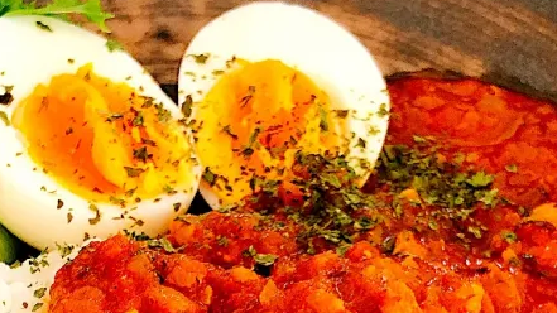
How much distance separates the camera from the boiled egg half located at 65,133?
approx. 15.1 inches
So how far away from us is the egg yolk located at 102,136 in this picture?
approx. 15.0 inches
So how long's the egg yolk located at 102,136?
approx. 1.4 inches
